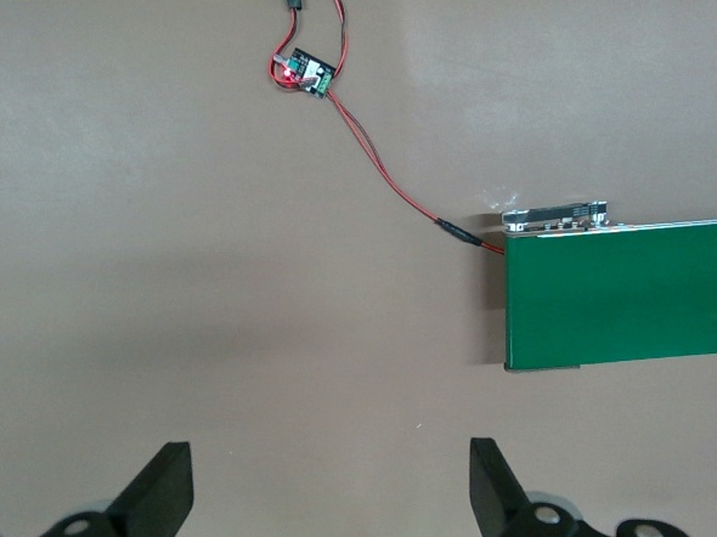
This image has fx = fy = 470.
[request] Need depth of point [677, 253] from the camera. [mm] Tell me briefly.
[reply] From the lens, point [677, 253] is about 488 mm away.
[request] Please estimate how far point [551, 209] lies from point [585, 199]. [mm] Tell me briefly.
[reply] A straight line from point [551, 209] to point [585, 199] would be 86 mm long.
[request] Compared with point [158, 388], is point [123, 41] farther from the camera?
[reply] nope
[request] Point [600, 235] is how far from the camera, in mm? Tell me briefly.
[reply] Point [600, 235] sits 484 mm from the camera.
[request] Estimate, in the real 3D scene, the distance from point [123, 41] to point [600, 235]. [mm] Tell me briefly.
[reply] Point [123, 41] and point [600, 235] sit about 548 mm from each other.
